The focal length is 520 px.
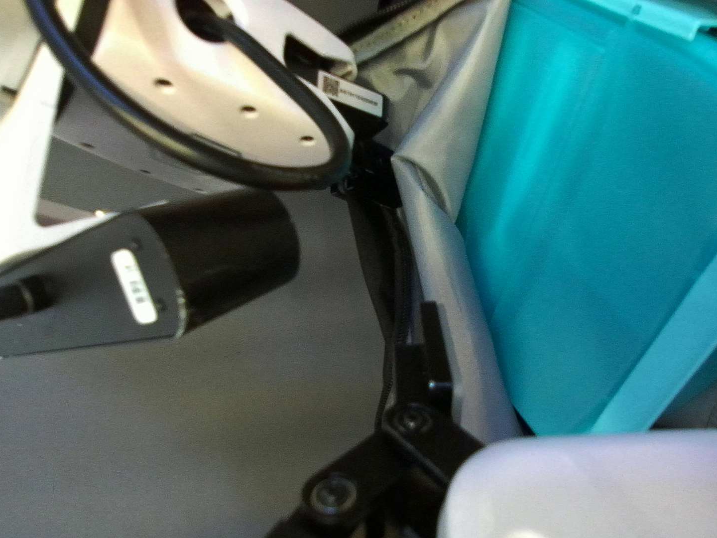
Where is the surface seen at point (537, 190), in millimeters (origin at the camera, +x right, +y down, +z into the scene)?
(83, -36, 239)

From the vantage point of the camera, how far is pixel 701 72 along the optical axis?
0.538 feet

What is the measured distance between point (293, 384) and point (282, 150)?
46.3 centimetres

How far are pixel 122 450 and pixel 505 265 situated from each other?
495 mm

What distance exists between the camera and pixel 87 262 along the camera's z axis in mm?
128

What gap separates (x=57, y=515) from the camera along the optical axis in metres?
0.544

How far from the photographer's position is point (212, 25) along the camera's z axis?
16.9cm

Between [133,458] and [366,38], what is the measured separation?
1.685 feet

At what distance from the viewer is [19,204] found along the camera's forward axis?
14.1cm

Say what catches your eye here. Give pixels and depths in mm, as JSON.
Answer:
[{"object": "latch", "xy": [683, 340], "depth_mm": 178}]

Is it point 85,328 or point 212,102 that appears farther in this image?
point 212,102

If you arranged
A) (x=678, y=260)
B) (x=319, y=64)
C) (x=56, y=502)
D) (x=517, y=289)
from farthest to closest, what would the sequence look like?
(x=56, y=502) > (x=517, y=289) > (x=319, y=64) > (x=678, y=260)

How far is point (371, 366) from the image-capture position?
65.9cm

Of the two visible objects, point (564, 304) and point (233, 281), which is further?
point (564, 304)

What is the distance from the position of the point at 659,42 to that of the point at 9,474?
2.160 ft

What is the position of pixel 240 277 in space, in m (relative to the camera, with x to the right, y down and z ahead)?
(-0.026, 0.002, 0.118)

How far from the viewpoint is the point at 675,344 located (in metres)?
0.181

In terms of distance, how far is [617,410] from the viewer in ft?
0.680
